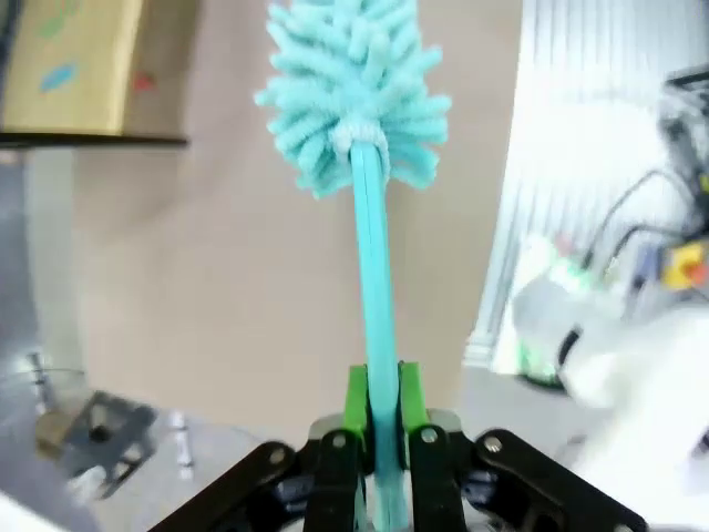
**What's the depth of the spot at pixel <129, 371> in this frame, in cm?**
56.1 centimetres

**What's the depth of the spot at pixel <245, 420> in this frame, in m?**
0.574 metres

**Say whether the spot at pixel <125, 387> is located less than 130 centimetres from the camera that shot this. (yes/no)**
Yes

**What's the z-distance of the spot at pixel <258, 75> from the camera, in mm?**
438 millimetres

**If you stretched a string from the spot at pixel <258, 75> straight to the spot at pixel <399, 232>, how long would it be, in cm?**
26.4 centimetres

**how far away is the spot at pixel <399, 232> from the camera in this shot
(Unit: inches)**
19.3 inches

